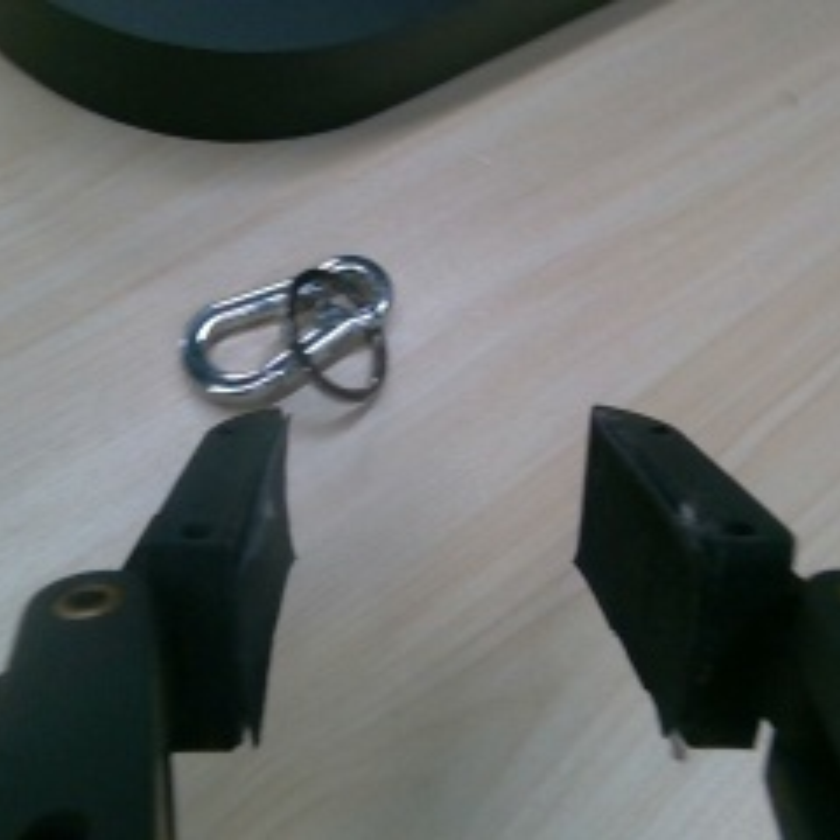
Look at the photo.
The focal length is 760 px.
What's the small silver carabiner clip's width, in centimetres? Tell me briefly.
About 2.5 centimetres, judging by the image.
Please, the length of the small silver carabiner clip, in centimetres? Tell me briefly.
Approximately 4.4 centimetres.
